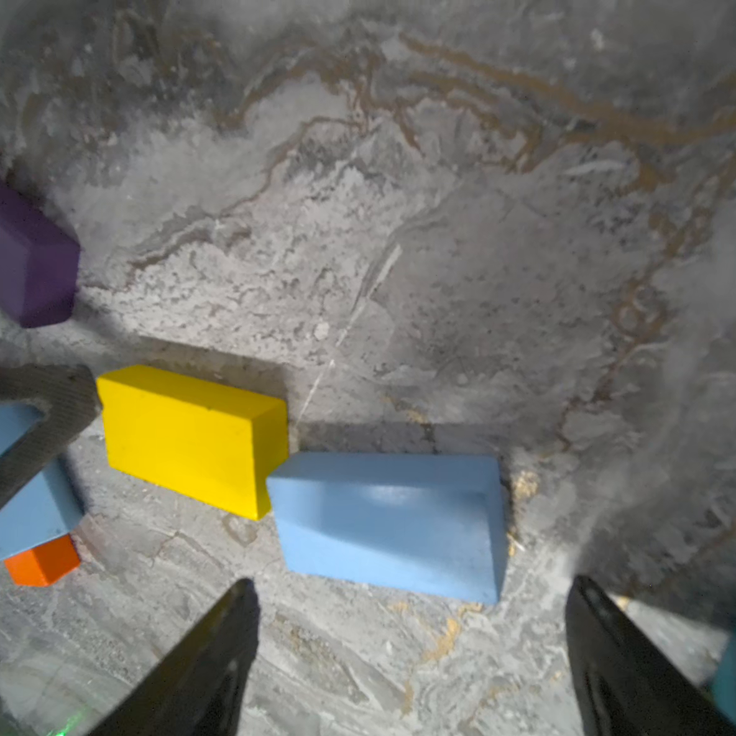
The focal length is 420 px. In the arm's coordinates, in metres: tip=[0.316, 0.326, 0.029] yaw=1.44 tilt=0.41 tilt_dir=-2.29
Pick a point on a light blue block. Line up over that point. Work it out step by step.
Light blue block: pixel (386, 516)
Going straight down, the gripper lands at: (428, 588)
Gap right in the picture ~ -0.010 m
Gap up in the picture ~ 0.016 m
Picture right, in the arm's axes = (cos(yaw), sin(yaw)) = (cos(1.44), sin(1.44)) = (0.130, 0.991)
Picture up, in the arm's axes = (-sin(yaw), cos(yaw)) = (-0.991, 0.130)
Move = gap right * picture right + gap up * picture up = -0.010 * (0.130, 0.991) + 0.016 * (-0.991, 0.130) = (-0.017, -0.008) m
New position = tip + move = (0.316, 0.326) + (-0.017, -0.008) = (0.299, 0.318) m
Distance to move = sqrt((-0.017)**2 + (-0.008)**2) = 0.019 m
Lined up before the move (within 0.02 m)? 0.019 < 0.02, so yes
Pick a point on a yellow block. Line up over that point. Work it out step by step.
Yellow block: pixel (193, 439)
Going straight down, the gripper lands at: (428, 588)
Gap right in the picture ~ -0.070 m
Gap up in the picture ~ 0.025 m
Picture right, in the arm's axes = (cos(yaw), sin(yaw)) = (cos(1.44), sin(1.44)) = (0.130, 0.991)
Picture up, in the arm's axes = (-sin(yaw), cos(yaw)) = (-0.991, 0.130)
Move = gap right * picture right + gap up * picture up = -0.070 * (0.130, 0.991) + 0.025 * (-0.991, 0.130) = (-0.034, -0.066) m
New position = tip + move = (0.316, 0.326) + (-0.034, -0.066) = (0.282, 0.260) m
Distance to move = sqrt((-0.034)**2 + (-0.066)**2) = 0.074 m
Lined up before the move (within 0.02 m)? 0.074 >= 0.02, so no
